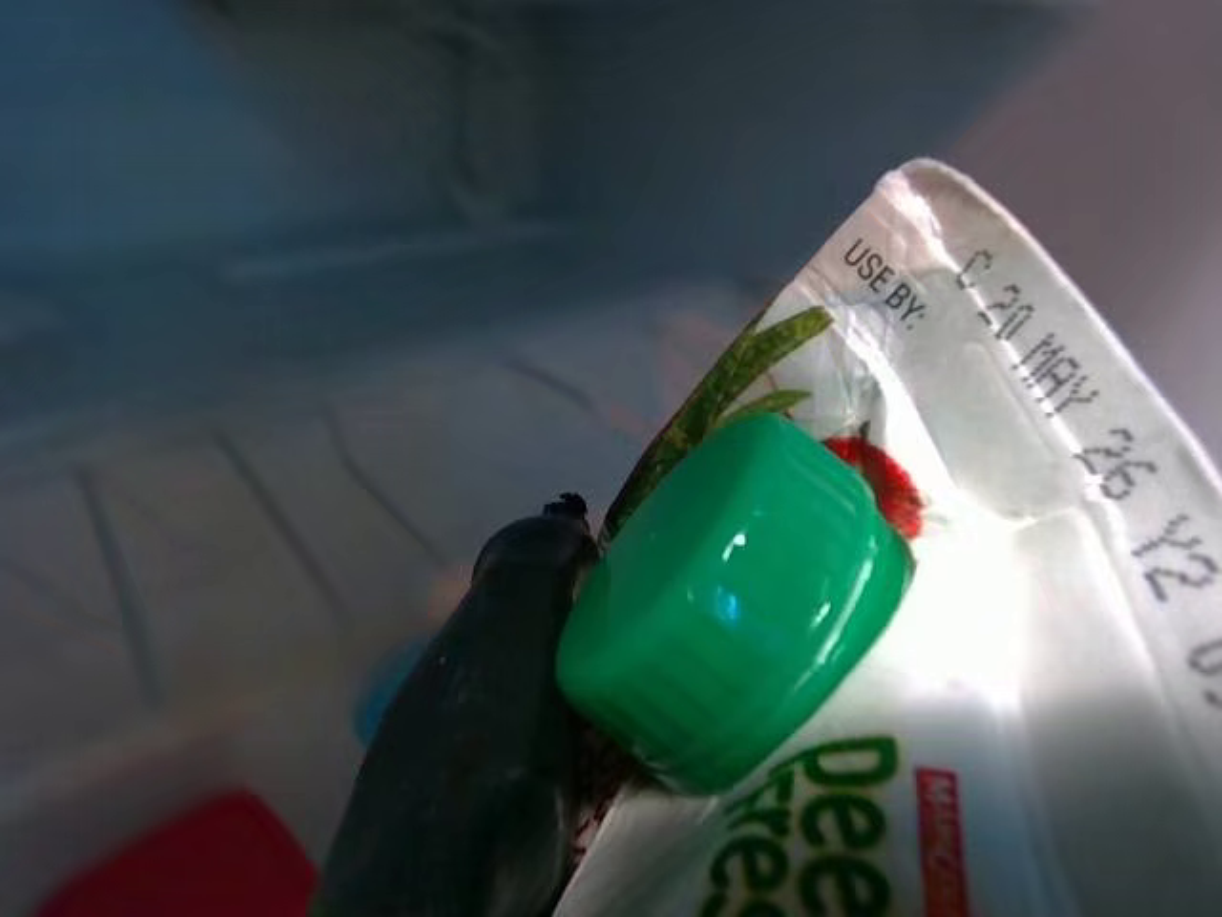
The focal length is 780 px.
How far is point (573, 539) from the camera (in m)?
0.073
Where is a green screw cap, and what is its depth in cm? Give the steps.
Location: (757, 574)
Edge pixels: (619, 741), (845, 467)
Size in the image = sqrt((845 - 619)^2 + (741 - 467)^2) = 355 px
Physical size ≈ 2.8 cm
Depth = focal length * physical size / size in the image = 780 * 2.8 / 355 = 6.2 cm
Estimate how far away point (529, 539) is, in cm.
7.4
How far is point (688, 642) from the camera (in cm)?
5.7
